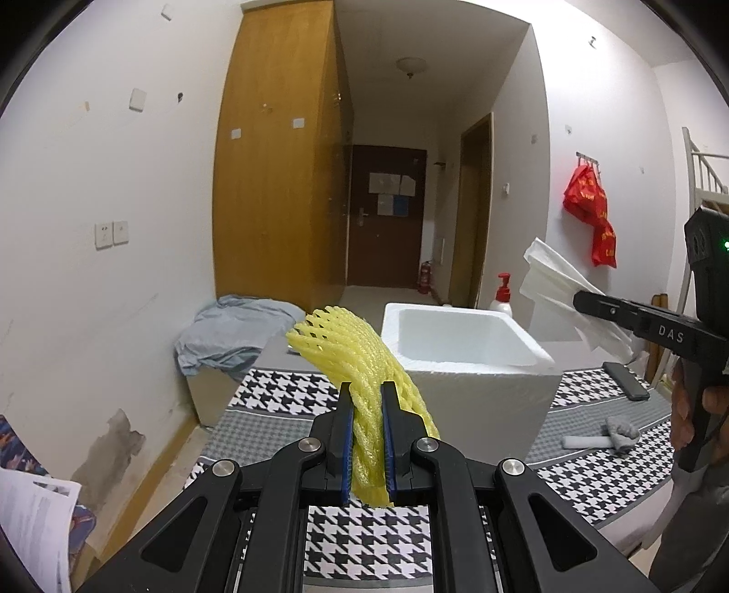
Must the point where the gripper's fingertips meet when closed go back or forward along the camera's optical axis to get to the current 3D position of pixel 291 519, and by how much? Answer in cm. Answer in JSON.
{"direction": "back", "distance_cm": 8.2}

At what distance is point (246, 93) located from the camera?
1083 millimetres

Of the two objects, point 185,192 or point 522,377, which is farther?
point 185,192

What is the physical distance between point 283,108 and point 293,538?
164.0 cm

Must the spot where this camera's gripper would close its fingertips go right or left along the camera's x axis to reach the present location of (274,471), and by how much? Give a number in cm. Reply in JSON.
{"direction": "left", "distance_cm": 2.4}

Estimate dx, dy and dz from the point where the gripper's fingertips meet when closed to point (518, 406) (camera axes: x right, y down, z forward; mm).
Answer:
(137, 46, 87)

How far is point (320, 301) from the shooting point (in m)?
1.870

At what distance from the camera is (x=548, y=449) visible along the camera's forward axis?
0.309 meters

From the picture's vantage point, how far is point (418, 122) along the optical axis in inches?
127.57

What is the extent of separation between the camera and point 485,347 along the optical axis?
0.365 metres

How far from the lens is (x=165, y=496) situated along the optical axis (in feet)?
2.522

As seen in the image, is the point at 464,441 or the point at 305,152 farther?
the point at 305,152

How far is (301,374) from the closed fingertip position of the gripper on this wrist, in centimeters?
38.5

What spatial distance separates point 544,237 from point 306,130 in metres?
1.393

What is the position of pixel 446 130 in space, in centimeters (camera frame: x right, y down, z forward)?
(103.4, -242.5, 294.5)

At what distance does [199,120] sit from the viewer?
0.964m

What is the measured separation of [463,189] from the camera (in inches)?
101.66

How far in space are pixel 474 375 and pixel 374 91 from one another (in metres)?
3.520

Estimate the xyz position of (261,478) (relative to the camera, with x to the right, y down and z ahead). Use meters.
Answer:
(-0.029, 0.045, 0.065)

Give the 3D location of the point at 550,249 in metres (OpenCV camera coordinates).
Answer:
(0.157, -0.058, 0.198)

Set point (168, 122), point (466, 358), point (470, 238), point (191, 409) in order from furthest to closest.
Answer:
point (470, 238) > point (191, 409) > point (168, 122) > point (466, 358)

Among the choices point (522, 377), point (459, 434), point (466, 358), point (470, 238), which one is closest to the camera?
point (522, 377)

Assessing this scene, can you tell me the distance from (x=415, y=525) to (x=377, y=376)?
215 mm

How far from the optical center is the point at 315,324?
0.143 meters

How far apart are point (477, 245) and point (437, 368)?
255.5 centimetres

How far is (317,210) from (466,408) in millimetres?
1522

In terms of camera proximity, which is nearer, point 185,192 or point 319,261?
point 185,192
